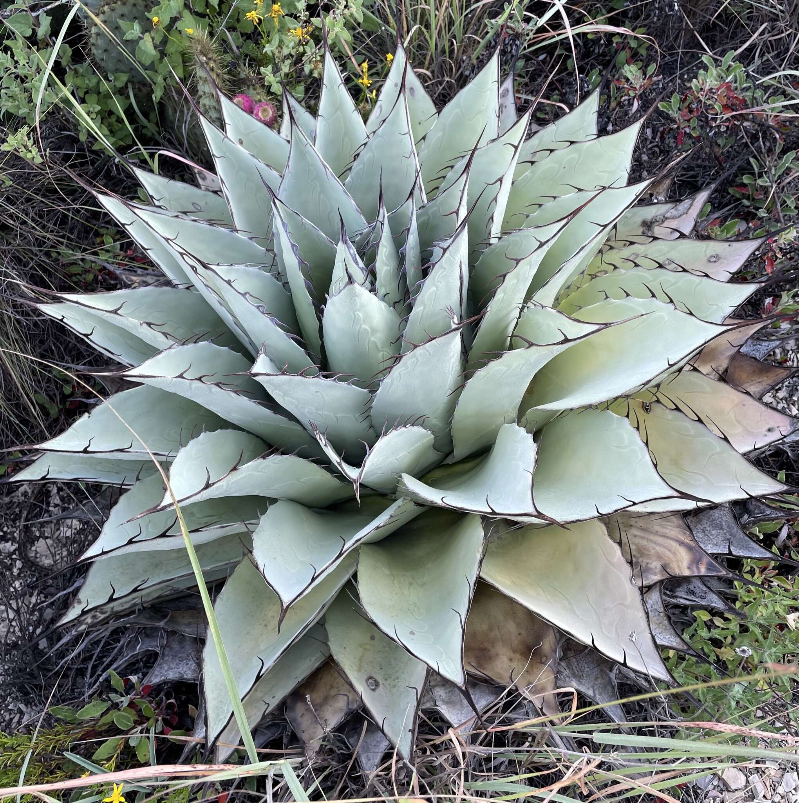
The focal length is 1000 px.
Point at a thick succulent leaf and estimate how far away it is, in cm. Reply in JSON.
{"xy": [620, 353], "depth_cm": 101.2}
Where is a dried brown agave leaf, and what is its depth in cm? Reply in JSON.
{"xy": [512, 646], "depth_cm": 108.6}
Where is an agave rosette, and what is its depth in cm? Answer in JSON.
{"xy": [416, 396], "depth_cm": 99.5}
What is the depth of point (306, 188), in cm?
107.8
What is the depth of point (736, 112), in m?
1.466
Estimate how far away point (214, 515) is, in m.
1.100
